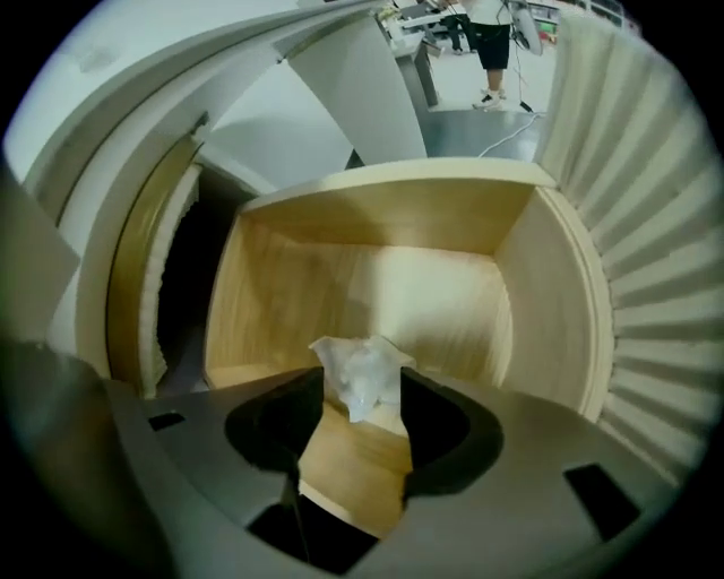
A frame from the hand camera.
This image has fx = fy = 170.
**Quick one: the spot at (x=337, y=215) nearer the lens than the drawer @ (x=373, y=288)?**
Yes

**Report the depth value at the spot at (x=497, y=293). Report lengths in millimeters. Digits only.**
131

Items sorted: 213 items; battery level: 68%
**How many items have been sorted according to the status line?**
213 items

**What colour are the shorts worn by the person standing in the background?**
Black

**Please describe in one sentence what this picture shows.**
A gripper's jaws are positioned at a crumpled, pale piece of material inside an open wooden box or drawer, while a person stands in the background.

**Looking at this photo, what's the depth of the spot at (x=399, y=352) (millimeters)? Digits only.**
163

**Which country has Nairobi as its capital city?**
Kenya

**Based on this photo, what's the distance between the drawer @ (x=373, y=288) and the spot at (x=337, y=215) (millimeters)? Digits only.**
87

